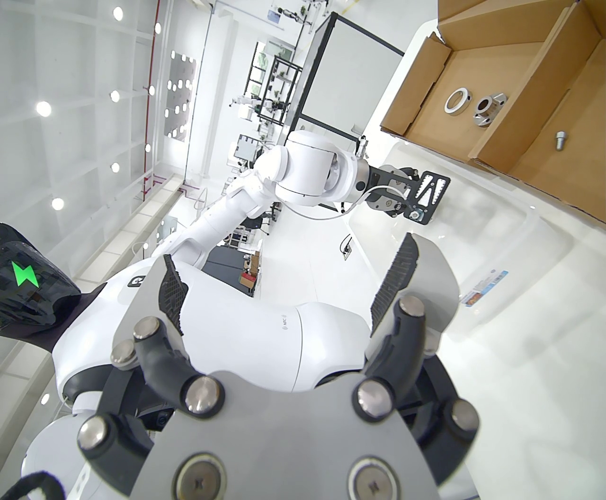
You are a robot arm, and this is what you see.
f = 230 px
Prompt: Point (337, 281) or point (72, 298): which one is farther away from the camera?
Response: point (337, 281)

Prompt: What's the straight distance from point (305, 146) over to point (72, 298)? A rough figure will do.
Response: 0.5 metres

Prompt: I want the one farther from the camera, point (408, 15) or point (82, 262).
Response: point (82, 262)

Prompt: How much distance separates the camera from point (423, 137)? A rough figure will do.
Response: 0.5 metres

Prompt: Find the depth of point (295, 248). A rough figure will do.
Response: 3.7 metres

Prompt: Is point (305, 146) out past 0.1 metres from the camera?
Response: yes

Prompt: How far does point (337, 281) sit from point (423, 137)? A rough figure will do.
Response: 1.8 metres

